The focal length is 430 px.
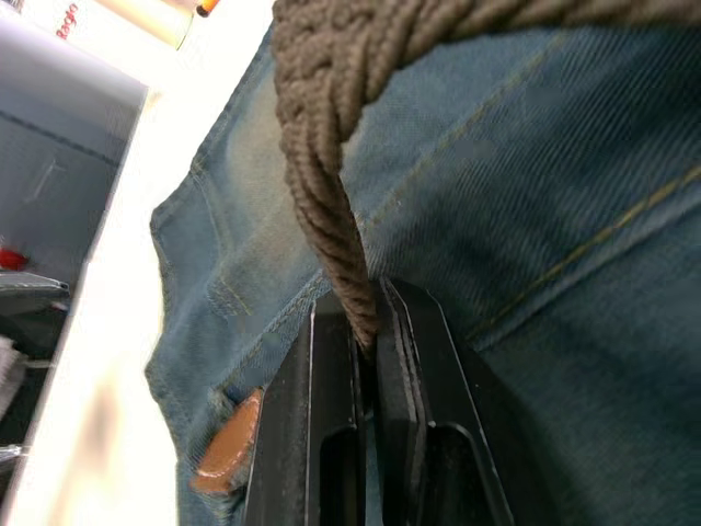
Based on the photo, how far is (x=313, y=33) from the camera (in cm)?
6.9

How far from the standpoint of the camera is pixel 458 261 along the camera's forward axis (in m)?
0.094

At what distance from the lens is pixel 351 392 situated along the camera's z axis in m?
0.061

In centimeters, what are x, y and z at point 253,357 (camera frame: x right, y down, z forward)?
(-3.2, 3.3, 14.5)

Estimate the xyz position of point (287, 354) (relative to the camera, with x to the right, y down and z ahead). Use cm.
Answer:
(-1.0, 1.6, 7.2)

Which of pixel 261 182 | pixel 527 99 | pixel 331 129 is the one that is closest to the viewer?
pixel 331 129

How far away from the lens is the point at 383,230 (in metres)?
0.114

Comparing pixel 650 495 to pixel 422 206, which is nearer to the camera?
pixel 650 495

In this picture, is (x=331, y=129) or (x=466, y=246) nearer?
(x=331, y=129)

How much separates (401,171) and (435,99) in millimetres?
22

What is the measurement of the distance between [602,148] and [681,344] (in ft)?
0.122

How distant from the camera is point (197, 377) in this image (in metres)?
0.180

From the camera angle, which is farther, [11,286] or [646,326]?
[11,286]

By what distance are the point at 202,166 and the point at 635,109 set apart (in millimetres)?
271

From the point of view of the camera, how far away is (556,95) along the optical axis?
0.276 feet

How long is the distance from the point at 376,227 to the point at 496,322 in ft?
0.141

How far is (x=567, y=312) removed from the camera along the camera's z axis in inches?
3.06

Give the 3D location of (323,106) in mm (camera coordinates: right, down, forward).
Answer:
(-3, -23, 62)

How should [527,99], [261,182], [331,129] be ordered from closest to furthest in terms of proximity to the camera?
[331,129] < [527,99] < [261,182]

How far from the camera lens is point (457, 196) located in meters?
0.097

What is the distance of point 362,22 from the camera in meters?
0.061
